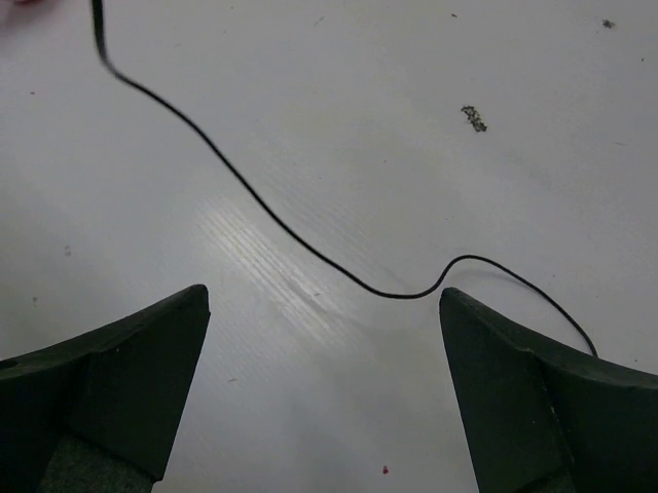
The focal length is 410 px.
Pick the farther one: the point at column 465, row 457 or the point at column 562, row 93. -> point at column 562, row 93
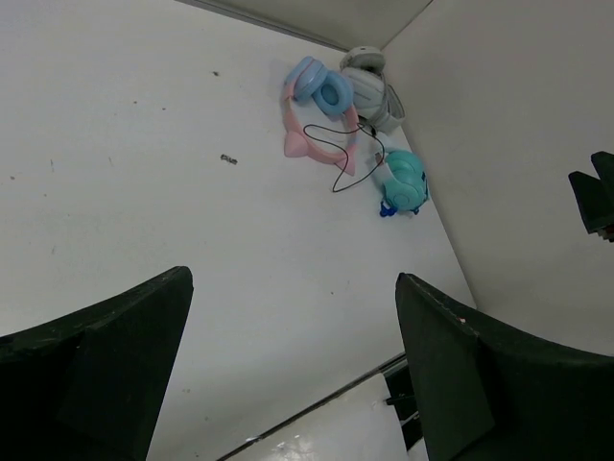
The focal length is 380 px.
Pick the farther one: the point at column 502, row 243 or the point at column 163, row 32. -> point at column 502, row 243
